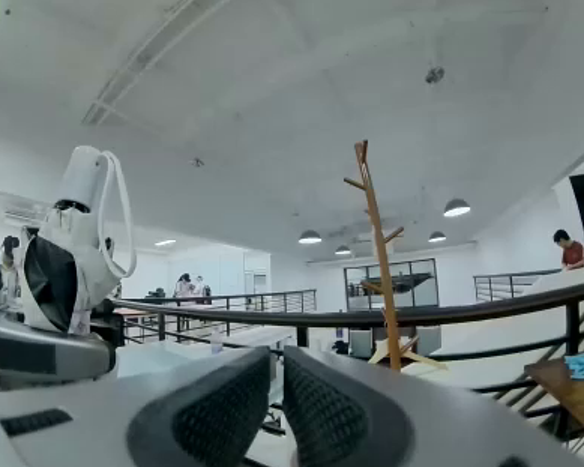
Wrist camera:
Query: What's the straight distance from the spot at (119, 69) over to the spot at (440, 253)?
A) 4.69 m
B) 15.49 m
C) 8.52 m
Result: C) 8.52 m
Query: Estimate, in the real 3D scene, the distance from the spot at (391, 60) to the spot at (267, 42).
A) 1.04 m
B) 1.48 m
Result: B) 1.48 m
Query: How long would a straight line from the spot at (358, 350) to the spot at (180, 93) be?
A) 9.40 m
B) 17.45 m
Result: A) 9.40 m
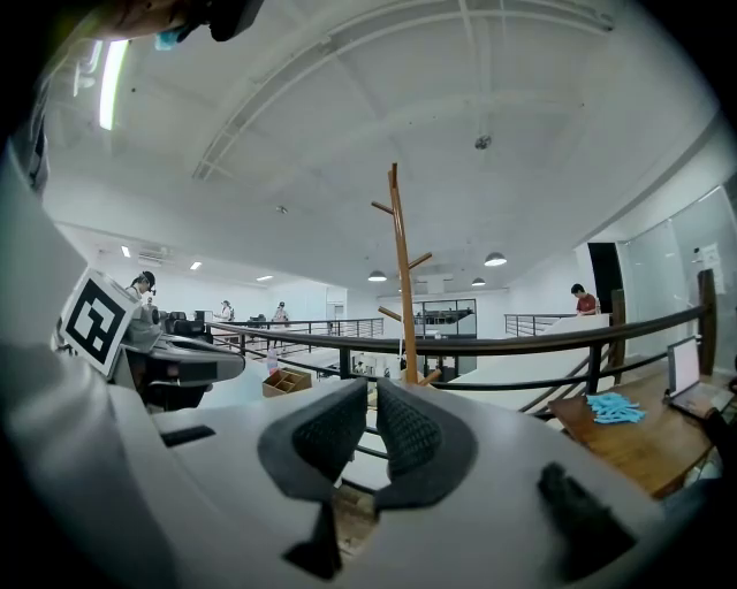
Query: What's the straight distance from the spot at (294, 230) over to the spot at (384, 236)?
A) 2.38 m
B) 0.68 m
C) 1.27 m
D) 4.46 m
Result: A) 2.38 m
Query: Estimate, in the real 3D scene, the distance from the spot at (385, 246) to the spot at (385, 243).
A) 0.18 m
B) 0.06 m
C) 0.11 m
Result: A) 0.18 m
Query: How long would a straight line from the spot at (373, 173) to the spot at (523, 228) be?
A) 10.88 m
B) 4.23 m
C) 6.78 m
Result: B) 4.23 m
